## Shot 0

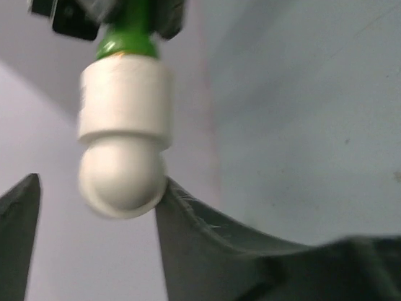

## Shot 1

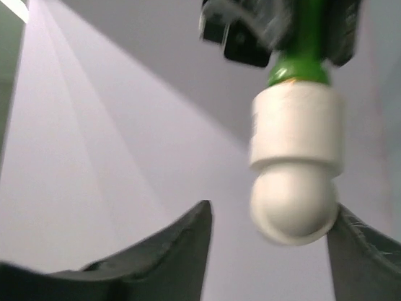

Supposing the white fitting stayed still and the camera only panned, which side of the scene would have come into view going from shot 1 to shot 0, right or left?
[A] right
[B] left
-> A
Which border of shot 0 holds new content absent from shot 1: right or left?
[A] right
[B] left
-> A
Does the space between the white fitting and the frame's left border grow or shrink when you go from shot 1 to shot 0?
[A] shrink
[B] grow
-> A
